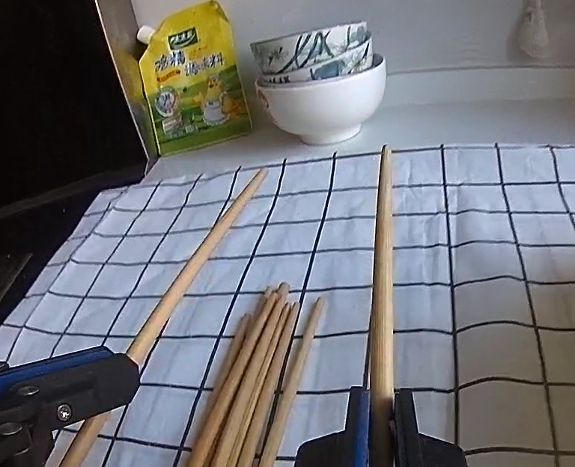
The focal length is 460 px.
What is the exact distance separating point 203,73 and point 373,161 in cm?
27.1

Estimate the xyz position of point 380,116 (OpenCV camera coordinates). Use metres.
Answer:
(0.105, -0.139, 0.522)

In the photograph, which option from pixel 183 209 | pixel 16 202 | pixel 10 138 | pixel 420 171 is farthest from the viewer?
pixel 16 202

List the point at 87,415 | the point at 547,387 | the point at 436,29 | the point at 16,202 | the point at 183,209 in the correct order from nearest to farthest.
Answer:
the point at 87,415 < the point at 547,387 < the point at 183,209 < the point at 436,29 < the point at 16,202

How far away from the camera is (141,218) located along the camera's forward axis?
435 millimetres

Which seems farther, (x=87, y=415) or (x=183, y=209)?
(x=183, y=209)

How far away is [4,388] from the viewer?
4.68 inches

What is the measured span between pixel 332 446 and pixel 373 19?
1.681 feet

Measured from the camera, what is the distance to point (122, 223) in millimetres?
435

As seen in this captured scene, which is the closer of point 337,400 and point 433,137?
point 337,400

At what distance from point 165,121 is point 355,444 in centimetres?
54.2

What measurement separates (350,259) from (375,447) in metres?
0.212

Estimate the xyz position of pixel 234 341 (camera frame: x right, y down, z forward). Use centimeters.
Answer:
(-3.3, 6.4, 27.2)

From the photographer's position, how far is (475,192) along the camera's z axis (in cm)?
34.1

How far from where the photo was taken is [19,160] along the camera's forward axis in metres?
0.577

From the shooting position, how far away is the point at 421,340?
237mm

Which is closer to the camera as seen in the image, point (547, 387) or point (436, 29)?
point (547, 387)

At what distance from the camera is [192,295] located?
0.325m

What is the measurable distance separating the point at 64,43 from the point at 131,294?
0.339 m

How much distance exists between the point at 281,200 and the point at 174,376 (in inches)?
7.30

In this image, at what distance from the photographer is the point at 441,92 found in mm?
520

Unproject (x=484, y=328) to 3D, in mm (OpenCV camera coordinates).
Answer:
(106, 51, 229)

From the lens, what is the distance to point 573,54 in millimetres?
458
